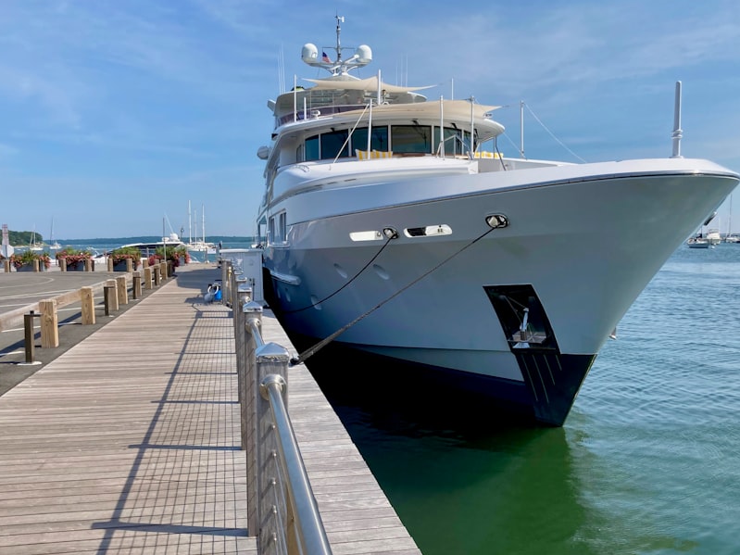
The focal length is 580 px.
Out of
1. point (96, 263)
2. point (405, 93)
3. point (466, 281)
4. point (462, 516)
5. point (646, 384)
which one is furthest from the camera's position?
point (96, 263)

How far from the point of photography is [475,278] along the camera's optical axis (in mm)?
7907

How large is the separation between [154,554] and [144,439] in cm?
201

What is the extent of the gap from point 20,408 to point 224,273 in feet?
34.2

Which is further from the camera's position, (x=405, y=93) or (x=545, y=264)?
(x=405, y=93)

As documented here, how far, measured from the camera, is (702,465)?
793 cm

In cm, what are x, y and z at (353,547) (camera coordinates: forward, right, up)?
(288, -8, -132)

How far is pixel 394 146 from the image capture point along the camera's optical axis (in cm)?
1167

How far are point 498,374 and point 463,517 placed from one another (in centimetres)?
247

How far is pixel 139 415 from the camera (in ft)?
18.9

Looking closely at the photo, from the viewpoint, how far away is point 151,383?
7.06 metres

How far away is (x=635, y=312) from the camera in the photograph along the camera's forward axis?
2436 cm

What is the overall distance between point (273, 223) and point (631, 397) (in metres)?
8.95

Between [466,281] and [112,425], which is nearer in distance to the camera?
[112,425]

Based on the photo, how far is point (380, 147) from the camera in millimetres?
11649

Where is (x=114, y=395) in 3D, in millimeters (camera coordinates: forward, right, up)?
(6520, -2859, -1313)

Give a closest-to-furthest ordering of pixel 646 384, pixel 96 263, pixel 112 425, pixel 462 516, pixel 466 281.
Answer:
pixel 112 425, pixel 462 516, pixel 466 281, pixel 646 384, pixel 96 263

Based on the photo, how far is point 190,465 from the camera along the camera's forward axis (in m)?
4.49

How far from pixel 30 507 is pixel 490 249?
561 centimetres

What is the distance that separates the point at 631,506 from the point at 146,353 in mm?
6862

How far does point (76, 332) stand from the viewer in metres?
10.6

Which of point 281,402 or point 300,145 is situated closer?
point 281,402

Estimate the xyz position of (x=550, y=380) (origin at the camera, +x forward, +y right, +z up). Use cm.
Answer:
(828, 255, -145)
